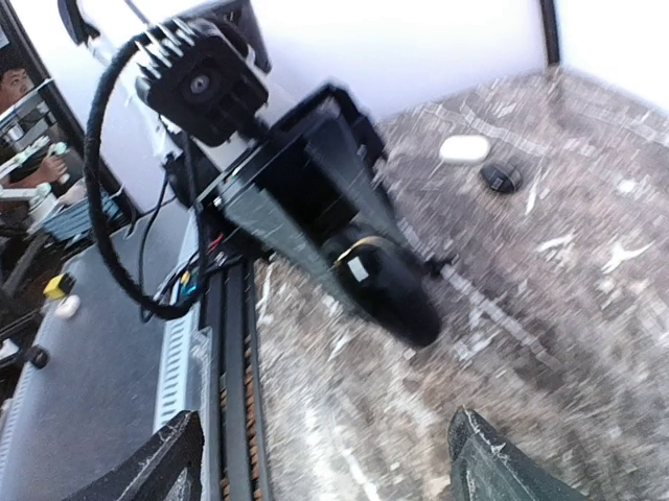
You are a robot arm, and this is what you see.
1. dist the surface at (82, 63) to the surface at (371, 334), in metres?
Roughly 0.684 metres in a straight line.
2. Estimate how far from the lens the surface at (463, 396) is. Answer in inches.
It's 9.6 inches away.
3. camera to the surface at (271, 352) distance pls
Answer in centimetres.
Somewhere near 33.9 centimetres.
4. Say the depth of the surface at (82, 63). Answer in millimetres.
The camera is 502 millimetres from the surface at (82, 63).
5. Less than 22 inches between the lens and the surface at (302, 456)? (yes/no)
yes
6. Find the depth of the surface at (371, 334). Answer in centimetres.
I'd estimate 31.6 centimetres.
